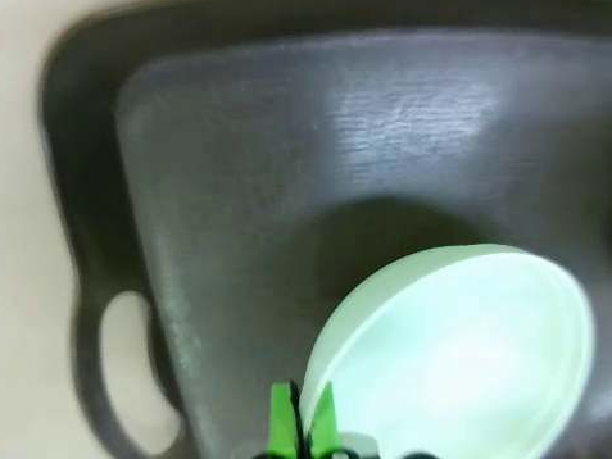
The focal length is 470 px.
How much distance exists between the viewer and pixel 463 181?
0.193m

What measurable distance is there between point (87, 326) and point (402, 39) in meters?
0.171

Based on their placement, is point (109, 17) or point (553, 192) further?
point (553, 192)

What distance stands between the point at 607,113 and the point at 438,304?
13.8 cm

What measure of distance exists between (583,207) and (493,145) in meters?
0.068

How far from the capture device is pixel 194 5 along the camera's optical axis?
143mm

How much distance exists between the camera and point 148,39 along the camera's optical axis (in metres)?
0.144

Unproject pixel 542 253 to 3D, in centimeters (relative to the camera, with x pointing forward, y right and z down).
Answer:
(21.3, 11.9, 1.1)

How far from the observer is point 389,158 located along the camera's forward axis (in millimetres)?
181

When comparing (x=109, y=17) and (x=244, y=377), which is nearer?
(x=109, y=17)

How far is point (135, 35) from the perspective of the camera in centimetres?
14.2

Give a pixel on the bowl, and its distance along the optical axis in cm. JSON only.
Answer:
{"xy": [453, 357], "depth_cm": 17.7}

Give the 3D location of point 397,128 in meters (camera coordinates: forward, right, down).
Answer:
(0.178, 0.036, -0.039)

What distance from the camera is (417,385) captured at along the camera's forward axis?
180mm

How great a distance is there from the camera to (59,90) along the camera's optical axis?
142 mm

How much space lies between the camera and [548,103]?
0.187m

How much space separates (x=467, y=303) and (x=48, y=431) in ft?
0.671
